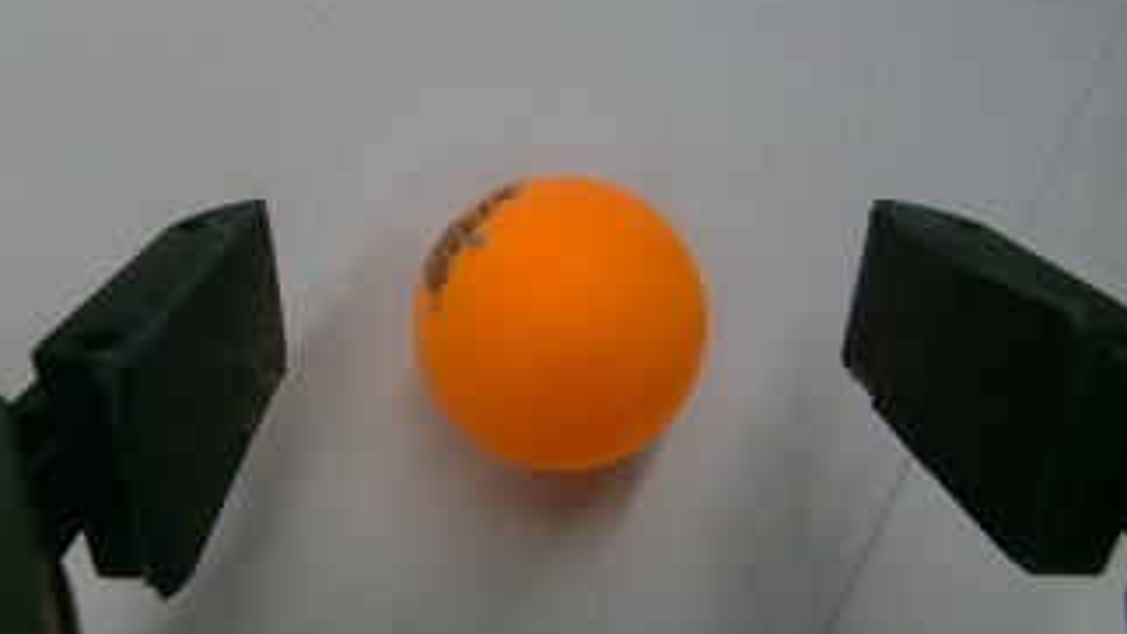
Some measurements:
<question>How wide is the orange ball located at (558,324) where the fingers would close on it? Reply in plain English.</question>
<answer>I'd estimate 3.7 cm.</answer>
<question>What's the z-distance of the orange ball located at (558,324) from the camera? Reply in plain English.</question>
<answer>I'd say 8.8 cm.</answer>
